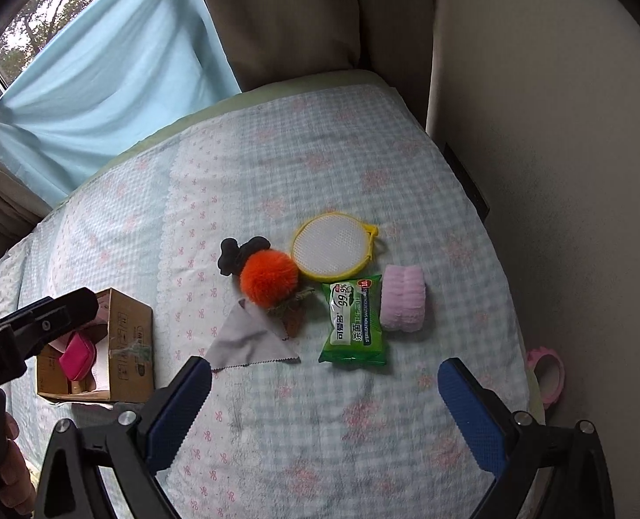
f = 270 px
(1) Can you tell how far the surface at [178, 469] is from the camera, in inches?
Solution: 10.6 inches
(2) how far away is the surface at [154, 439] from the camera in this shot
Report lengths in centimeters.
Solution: 5.7 centimeters
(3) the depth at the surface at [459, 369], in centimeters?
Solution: 9.1 centimeters
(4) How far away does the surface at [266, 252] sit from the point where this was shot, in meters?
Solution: 0.337 meters
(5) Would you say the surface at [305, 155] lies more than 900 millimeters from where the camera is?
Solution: no
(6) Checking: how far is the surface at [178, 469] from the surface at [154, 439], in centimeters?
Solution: 36.8 centimeters
